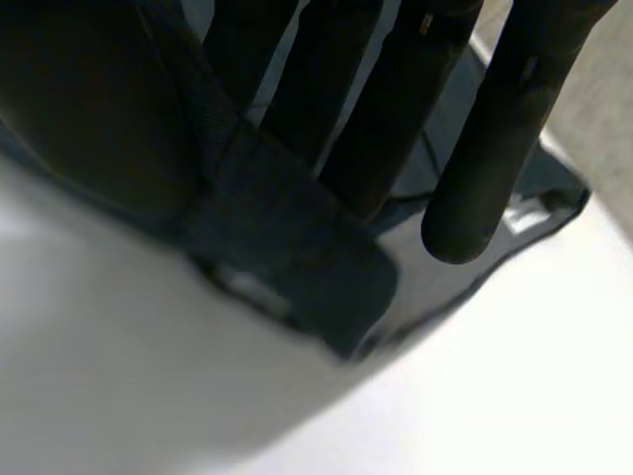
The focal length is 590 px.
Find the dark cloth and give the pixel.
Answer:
(291, 241)

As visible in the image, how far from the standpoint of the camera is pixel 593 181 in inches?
23.33

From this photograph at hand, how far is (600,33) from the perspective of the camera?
576 millimetres

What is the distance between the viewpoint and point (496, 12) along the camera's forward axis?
2.087 ft

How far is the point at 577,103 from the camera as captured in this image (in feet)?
1.956

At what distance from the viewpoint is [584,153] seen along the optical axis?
0.596 m

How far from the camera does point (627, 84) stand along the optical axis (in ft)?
1.857
